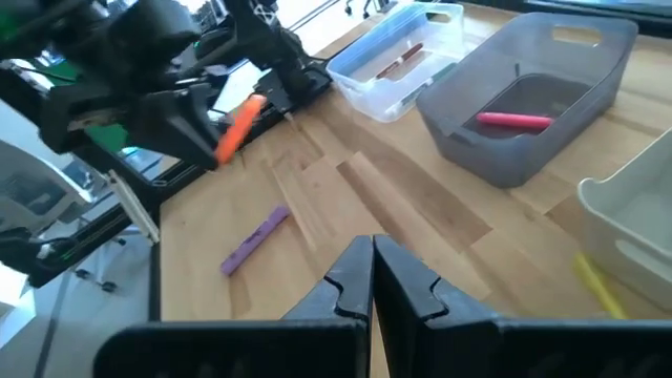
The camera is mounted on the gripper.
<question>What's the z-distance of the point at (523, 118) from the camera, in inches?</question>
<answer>Approximately 15.8in</answer>
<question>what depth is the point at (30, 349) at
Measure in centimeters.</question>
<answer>Approximately 201.8cm</answer>
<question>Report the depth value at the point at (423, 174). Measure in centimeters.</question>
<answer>Approximately 43.0cm</answer>
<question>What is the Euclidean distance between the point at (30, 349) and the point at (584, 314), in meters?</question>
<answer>Approximately 2.834m</answer>
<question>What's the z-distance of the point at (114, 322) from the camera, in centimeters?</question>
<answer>Approximately 184.7cm</answer>
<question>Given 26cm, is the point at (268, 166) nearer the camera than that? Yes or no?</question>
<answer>No</answer>
